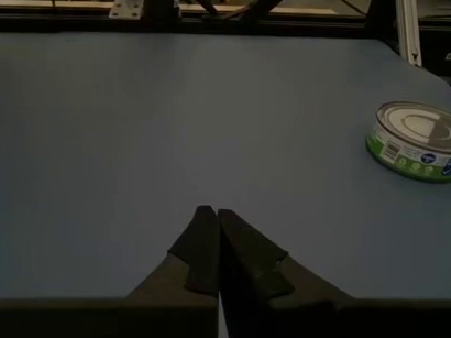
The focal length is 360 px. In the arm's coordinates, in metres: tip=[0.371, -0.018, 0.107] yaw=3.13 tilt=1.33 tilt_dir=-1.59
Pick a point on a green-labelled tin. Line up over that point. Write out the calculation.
Green-labelled tin: at (424, 141)
Spot straight below the gripper: below the picture
Gap right in the picture ~ 0.184 m
Gap up in the picture ~ 0.172 m
Picture right, in the arm's axes = (cos(yaw), sin(yaw)) = (cos(3.13), sin(3.13)) = (-1.000, 0.012)
Picture up, in the arm's axes = (-sin(yaw), cos(yaw)) = (-0.012, -1.000)
Move = gap right * picture right + gap up * picture up = 0.184 * (-1.000, 0.012) + 0.172 * (-0.012, -1.000) = (-0.186, -0.170) m
New position = tip + move = (0.371, -0.018) + (-0.186, -0.170) = (0.185, -0.188) m
Length of the move = sqrt((-0.186)**2 + (-0.170)**2) = 0.252 m
Lined up before moving (within 0.02 m)? 0.252 >= 0.02, so no
